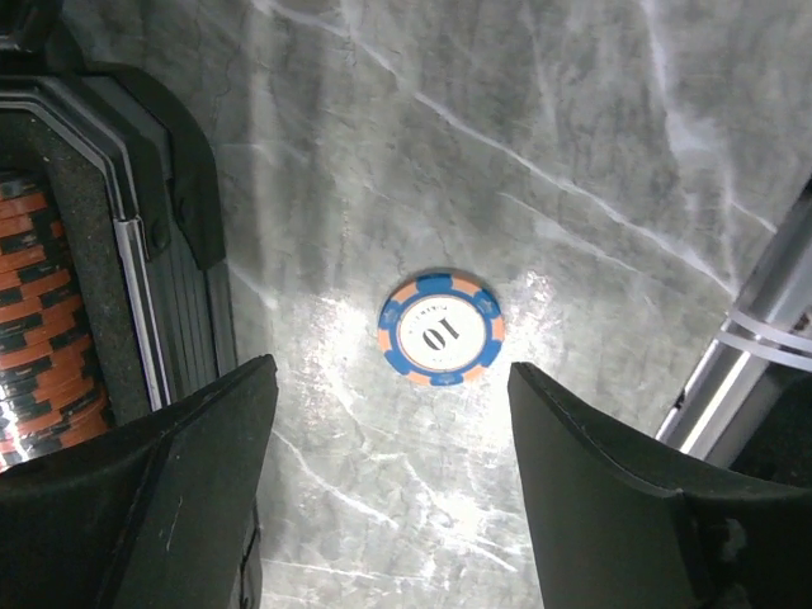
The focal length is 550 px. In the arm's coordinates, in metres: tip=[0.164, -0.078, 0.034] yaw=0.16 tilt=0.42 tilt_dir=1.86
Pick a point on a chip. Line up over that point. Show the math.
Chip: at (439, 317)
Spot straight below the gripper: (398, 320)
Error right in the image: about 0.013 m
Error up in the image: about 0.002 m
Image right, in the arm's axes = (cos(yaw), sin(yaw)) = (cos(0.16), sin(0.16)) = (0.987, 0.159)
Image up, in the arm's axes = (-sin(yaw), cos(yaw)) = (-0.159, 0.987)
Move = error right * image right + error up * image up = 0.013 * (0.987, 0.159) + 0.002 * (-0.159, 0.987) = (0.013, 0.004) m
New position = tip + move = (0.164, -0.078) + (0.013, 0.004) = (0.177, -0.074) m
Distance to move = sqrt(0.013^2 + 0.004^2) = 0.014 m
Lined up already (within 0.02 m)? 0.014 < 0.02, so yes
